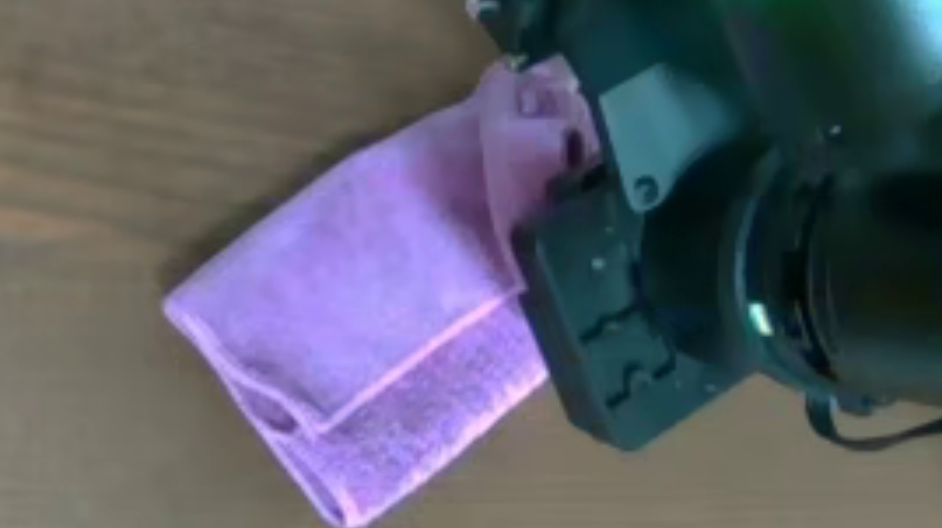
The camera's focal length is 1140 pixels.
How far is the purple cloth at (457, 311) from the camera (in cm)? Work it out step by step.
Real size ≈ 10.4 cm
Edge pixels: (344, 166), (524, 398)
Size in pixels = √((524 − 344)² + (398 − 166)²) = 294 px
Distance from the camera = focal length × real size ÷ size in pixels = 1140 × 10.4 ÷ 294 = 40.3 cm
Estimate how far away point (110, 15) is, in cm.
44.0
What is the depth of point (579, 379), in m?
0.286
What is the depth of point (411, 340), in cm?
38.6
